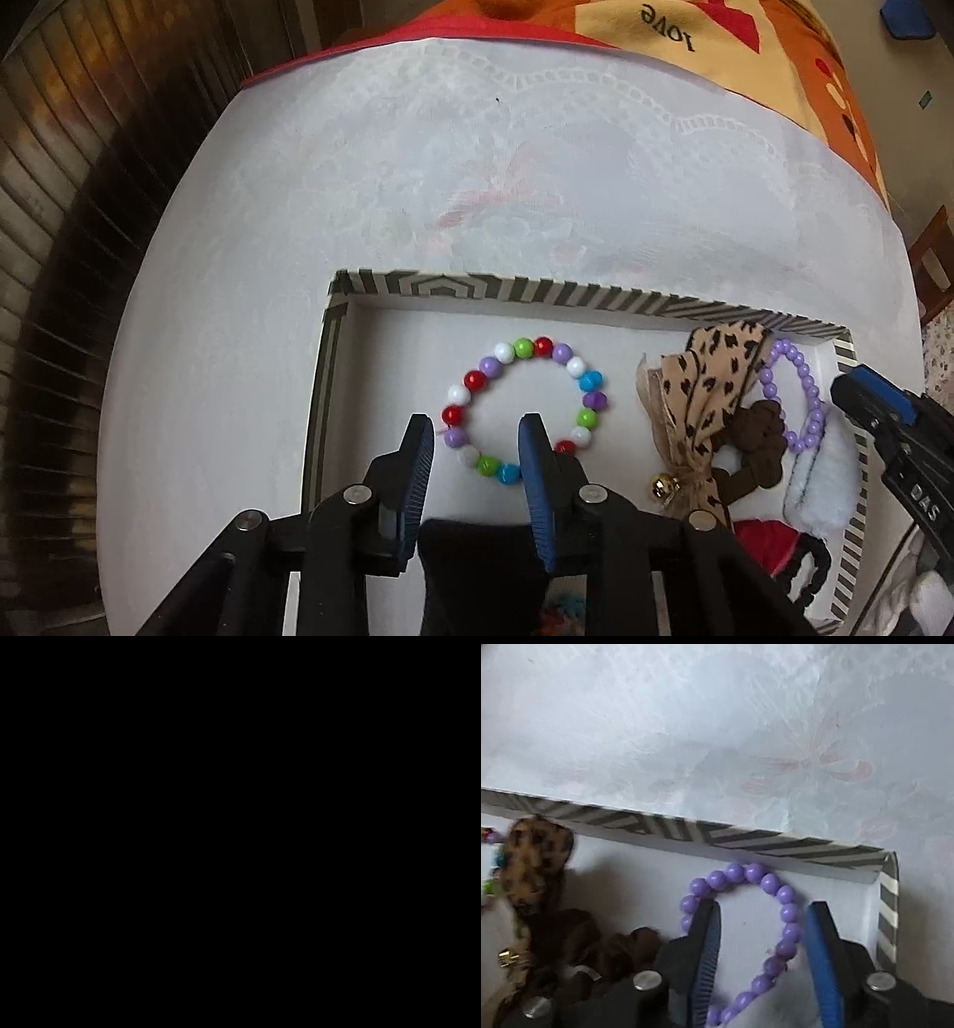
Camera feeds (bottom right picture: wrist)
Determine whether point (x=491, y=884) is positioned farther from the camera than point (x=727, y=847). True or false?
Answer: true
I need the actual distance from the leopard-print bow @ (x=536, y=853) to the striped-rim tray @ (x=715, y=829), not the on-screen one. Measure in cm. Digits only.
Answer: 8.0
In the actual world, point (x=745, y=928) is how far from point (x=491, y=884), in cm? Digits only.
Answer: 15.6
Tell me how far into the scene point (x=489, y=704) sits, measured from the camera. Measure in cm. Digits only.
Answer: 26.0
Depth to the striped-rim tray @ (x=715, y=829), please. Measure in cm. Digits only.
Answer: 15.2
